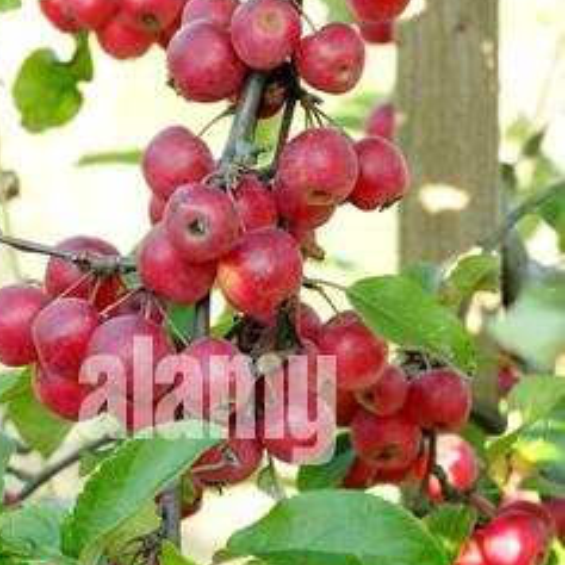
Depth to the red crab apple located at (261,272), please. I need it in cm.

about 79.1 cm

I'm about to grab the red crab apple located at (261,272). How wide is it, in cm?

about 2.6 cm

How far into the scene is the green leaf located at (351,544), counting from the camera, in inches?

about 30.0 in

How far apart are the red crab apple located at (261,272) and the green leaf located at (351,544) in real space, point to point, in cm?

about 8.7 cm

